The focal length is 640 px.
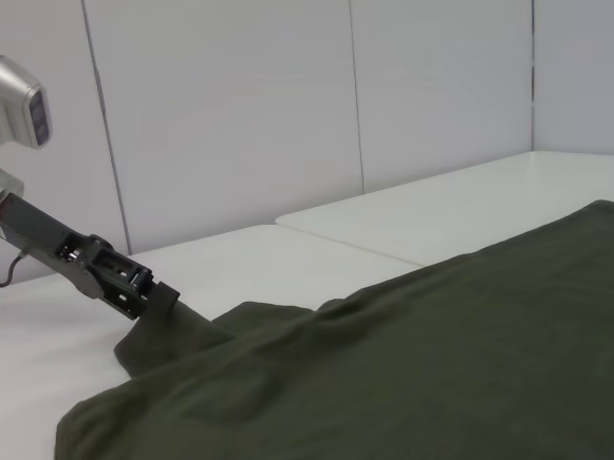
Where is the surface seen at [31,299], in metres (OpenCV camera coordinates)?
(-0.287, 0.072, 0.674)

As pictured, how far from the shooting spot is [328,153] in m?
0.97

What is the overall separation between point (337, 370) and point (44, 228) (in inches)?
10.66

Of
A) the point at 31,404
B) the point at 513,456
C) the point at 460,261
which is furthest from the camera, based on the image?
the point at 460,261

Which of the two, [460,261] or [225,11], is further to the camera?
[225,11]

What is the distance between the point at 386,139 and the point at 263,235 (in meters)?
0.31

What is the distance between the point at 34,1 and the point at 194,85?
0.21m

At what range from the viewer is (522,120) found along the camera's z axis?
1.17m

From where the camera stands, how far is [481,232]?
29.06 inches

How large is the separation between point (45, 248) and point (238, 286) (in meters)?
0.19

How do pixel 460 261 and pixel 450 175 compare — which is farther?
pixel 450 175

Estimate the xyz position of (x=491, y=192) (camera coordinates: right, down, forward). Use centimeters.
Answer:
(26.7, -5.4, 92.7)

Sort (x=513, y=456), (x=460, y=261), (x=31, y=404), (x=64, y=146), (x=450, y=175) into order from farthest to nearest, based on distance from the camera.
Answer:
(x=450, y=175)
(x=64, y=146)
(x=460, y=261)
(x=31, y=404)
(x=513, y=456)

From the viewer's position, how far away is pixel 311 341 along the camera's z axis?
0.48 metres

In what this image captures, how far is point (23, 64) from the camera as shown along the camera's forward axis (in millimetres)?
717

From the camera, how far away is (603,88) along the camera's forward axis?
3.451 ft

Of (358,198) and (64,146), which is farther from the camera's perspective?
(358,198)

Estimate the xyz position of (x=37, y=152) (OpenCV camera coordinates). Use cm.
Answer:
(-31.0, -9.0, 74.3)

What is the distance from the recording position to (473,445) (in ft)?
1.15

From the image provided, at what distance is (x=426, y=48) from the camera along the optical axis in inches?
40.33

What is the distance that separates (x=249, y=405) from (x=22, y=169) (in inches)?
18.79

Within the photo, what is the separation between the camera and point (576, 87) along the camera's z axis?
3.579ft

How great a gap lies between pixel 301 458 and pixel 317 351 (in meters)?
0.12
